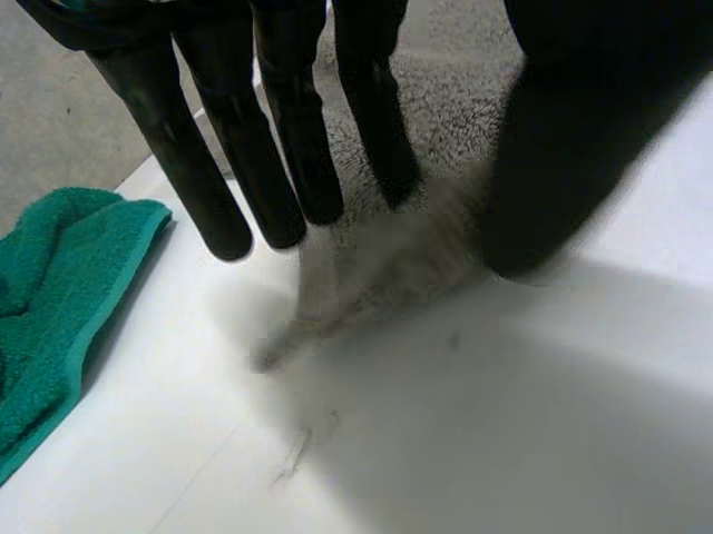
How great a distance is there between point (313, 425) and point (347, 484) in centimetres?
2.2

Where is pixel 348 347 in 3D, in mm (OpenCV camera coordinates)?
(-3, 24, 139)

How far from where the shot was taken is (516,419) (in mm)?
99

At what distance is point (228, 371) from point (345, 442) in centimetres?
6.7

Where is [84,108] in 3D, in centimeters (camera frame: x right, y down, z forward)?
(-34.4, -20.5, 54.6)

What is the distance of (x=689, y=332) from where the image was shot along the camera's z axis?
3.71 inches

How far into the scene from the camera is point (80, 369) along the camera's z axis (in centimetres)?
21.3

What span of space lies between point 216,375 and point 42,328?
0.519 ft

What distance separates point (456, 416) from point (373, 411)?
0.078 feet

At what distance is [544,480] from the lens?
0.089 m

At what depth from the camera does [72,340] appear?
0.220 meters

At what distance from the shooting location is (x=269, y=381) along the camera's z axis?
0.149 meters

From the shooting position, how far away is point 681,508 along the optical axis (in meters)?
0.078

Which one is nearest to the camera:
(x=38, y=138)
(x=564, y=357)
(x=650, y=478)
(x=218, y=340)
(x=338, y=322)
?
(x=650, y=478)

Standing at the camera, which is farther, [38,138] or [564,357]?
[38,138]

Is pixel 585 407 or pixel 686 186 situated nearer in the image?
pixel 585 407

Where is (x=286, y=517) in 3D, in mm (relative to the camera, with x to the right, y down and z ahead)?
(-18, 64, 112)

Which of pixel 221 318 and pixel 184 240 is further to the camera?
pixel 184 240

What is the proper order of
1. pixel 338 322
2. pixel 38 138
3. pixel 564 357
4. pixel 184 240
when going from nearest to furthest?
pixel 564 357 → pixel 338 322 → pixel 184 240 → pixel 38 138

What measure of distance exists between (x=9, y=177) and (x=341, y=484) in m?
0.602

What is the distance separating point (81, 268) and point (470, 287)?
26.0 centimetres

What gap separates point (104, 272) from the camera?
263mm

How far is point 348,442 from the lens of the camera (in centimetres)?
11.7
